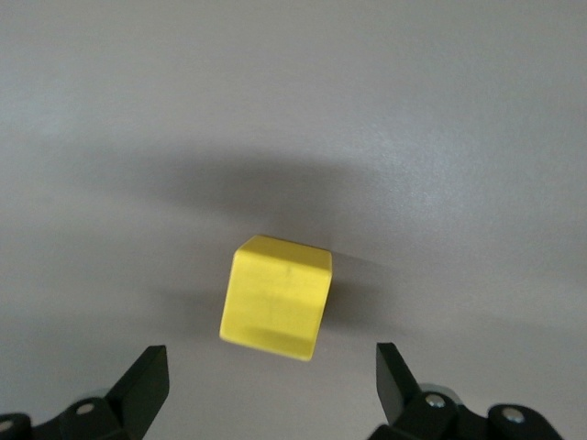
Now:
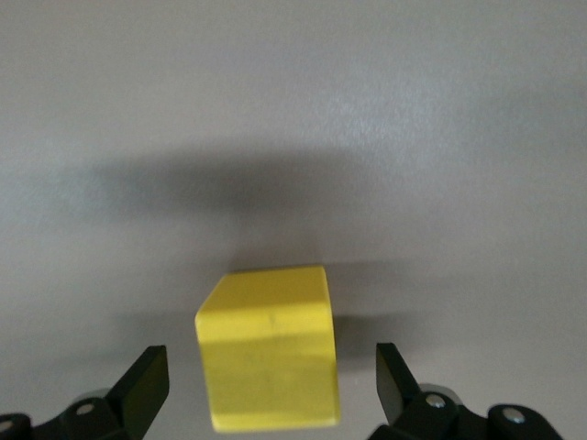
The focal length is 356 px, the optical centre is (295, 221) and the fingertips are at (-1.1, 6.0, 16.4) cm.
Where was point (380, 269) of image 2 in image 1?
[374, 267]
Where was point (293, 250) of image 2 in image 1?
[311, 234]
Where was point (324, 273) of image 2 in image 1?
[331, 256]
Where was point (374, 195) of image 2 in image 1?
[385, 212]
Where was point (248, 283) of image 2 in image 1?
[273, 244]
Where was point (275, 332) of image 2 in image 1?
[288, 279]
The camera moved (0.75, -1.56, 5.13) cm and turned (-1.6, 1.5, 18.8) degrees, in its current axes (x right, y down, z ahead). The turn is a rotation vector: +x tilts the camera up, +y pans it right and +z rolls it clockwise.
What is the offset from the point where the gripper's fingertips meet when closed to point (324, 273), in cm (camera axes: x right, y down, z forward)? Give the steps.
Same point in image 1: (331, 256)
Lens distortion: small
With the camera's turn undone = (331, 256) rotated by (1.6, -1.5, -18.8) degrees = (329, 234)
Parallax in y = 234 − 273 = -39 px
Pixels from centre = 234 − 221 = 13 px
Depth = (focal length × move down − pixels from centre × move ahead) ÷ parallax = (356 × (-1.56) − 13 × 5.13) ÷ (-39) = (-555.36 − 66.69) ÷ (-39) = -622.05 ÷ (-39) = 15.9 cm
Right of the camera = (x − centre x) × depth ÷ focal length = (324 − 295) × 15.9 ÷ 356 = 1.3 cm
Down from the camera = (y − centre y) × depth ÷ focal length = (273 − 221) × 15.9 ÷ 356 = 2.3 cm
Offset = (right, down, depth) − fingertips = (1.3, 2.3, 15.9) − (-1.1, 6.0, 16.4) = (2.4, -3.7, -0.5) cm
Is that point where the fingertips would close? no
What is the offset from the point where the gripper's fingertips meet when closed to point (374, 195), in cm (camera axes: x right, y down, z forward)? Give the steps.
Same point in image 1: (385, 212)
Lens distortion: small
With the camera's turn undone = (385, 212) rotated by (1.6, -1.5, -18.8) degrees = (366, 175)
Parallax in y = 175 − 195 = -20 px
Pixels from centre = 175 − 221 = -46 px
Depth = (focal length × move down − pixels from centre × move ahead) ÷ parallax = (356 × (-1.56) − (-46) × 5.13) ÷ (-20) = (-555.36 − (-235.98)) ÷ (-20) = -319.38 ÷ (-20) = 16.0 cm
Right of the camera = (x − centre x) × depth ÷ focal length = (374 − 295) × 16.0 ÷ 356 = 3.6 cm
Down from the camera = (y − centre y) × depth ÷ focal length = (195 − 221) × 16.0 ÷ 356 = -1.2 cm
Offset = (right, down, depth) − fingertips = (3.6, -1.2, 16.0) − (-1.1, 6.0, 16.4) = (4.7, -7.2, -0.4) cm
Is that point where the fingertips would close? no
